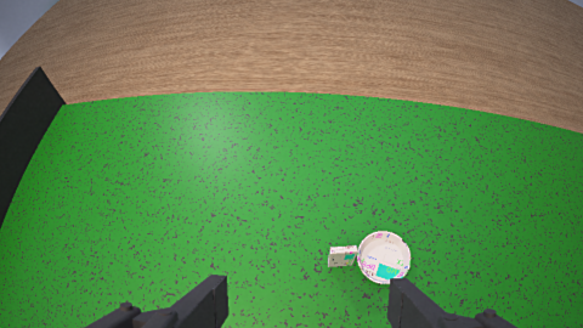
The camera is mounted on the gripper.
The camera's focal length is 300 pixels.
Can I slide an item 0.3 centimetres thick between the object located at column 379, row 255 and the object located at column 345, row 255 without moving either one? yes
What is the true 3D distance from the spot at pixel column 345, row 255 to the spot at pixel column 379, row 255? 6.4 centimetres
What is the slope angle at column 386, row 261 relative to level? 0 deg
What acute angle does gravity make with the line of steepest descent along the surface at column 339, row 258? 1 deg
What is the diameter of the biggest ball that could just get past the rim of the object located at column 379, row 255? 6.5 centimetres
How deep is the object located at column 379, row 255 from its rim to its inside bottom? 1.1 centimetres
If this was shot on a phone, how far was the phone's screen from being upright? 55 deg
